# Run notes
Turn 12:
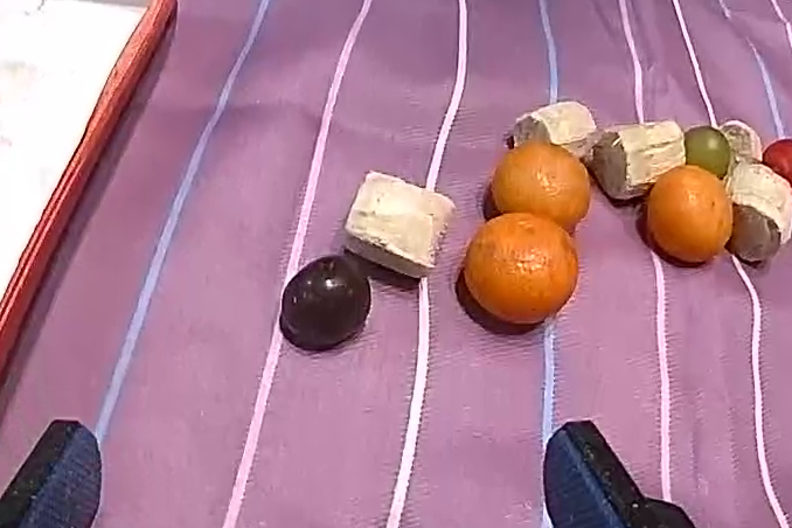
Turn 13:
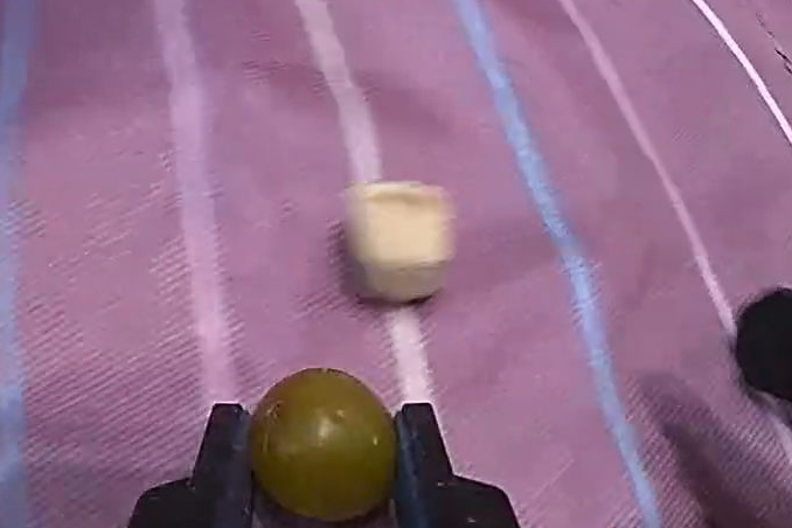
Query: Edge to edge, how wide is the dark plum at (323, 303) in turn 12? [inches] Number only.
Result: 1.0
